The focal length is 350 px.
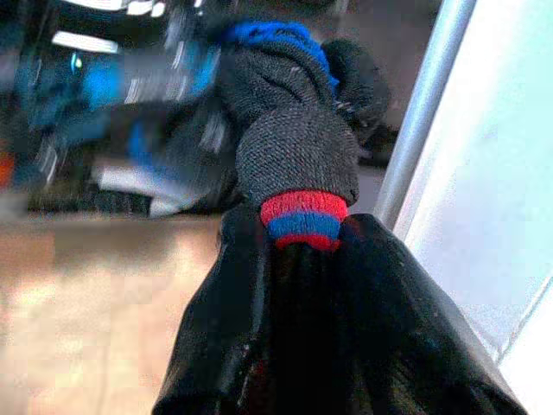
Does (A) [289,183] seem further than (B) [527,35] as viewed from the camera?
No

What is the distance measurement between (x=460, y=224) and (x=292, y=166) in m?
0.240

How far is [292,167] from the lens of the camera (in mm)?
85

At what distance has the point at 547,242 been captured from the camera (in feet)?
0.700

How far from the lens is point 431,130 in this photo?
29.7 cm

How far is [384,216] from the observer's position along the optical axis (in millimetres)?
347

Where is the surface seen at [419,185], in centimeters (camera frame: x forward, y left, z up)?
(31.4, -13.0, 1.6)

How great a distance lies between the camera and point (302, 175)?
84mm

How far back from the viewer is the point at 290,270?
0.257ft

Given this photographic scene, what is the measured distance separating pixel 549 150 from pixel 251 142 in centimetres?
21.9

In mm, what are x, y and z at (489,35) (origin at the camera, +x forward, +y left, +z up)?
(260, -160, 126)

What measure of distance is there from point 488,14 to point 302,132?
0.261 meters

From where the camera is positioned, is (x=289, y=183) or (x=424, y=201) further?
(x=424, y=201)

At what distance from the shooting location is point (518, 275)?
0.748ft

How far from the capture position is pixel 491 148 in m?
0.256

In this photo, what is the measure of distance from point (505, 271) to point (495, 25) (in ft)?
0.586

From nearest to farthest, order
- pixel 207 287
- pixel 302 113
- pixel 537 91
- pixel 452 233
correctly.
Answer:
pixel 207 287
pixel 302 113
pixel 537 91
pixel 452 233

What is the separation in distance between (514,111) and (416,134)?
0.083 metres

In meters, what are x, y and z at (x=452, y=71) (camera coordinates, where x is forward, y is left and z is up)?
(0.281, -0.143, 0.107)

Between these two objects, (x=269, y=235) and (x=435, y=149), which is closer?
(x=269, y=235)

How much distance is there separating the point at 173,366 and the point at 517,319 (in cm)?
24.7

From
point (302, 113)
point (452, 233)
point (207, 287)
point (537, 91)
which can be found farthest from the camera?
point (452, 233)

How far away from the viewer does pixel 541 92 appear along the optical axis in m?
0.225
